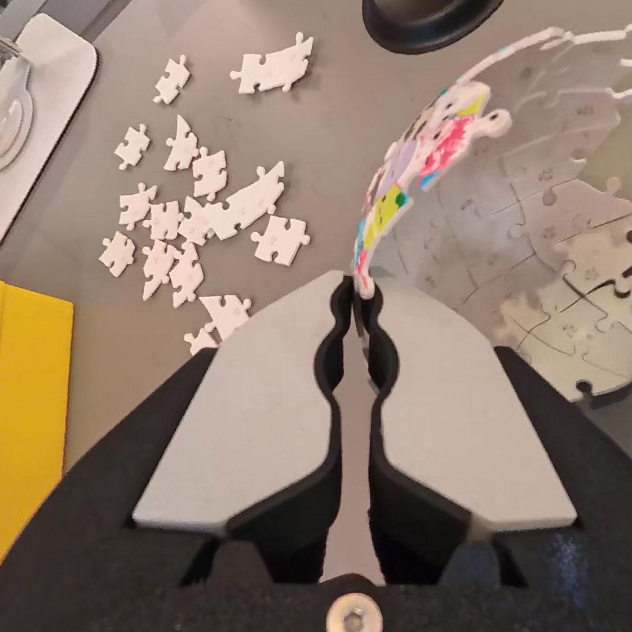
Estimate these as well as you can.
Give me the depth of the surface at (600, 269).
A. 30.6 cm B. 16.6 cm
-> B
The surface at (197, 9) from the surface at (574, 280), distance?
A. 72.6 cm B. 34.7 cm C. 152.0 cm
-> B
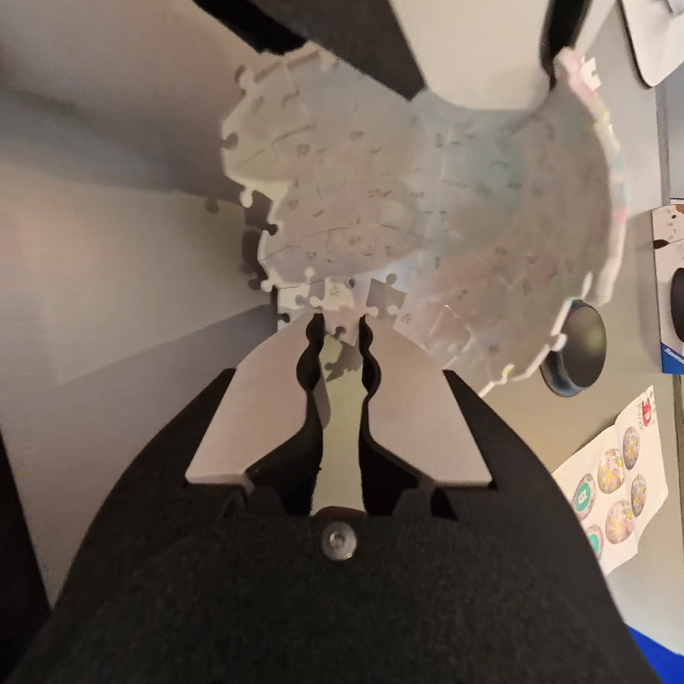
Give me the depth of the surface at (650, 342).
A. 68.6 cm B. 15.8 cm C. 32.9 cm D. 142.8 cm
-> C
The surface at (70, 502) from the surface at (280, 281), distance?
A. 12.5 cm B. 5.8 cm
-> A
